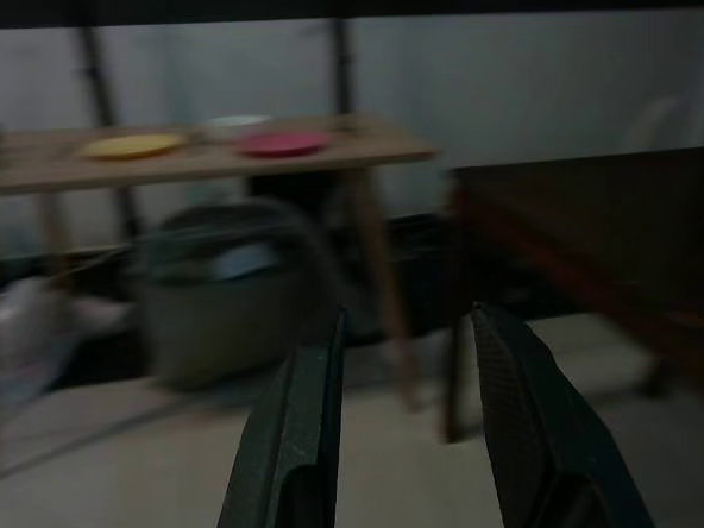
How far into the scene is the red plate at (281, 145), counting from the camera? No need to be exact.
989 mm.
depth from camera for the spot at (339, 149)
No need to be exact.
997 mm.
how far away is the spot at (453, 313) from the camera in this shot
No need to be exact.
968 mm.
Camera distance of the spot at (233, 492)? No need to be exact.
68 mm.
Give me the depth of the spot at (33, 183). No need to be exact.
876 mm.
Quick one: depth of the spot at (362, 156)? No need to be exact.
961 mm.
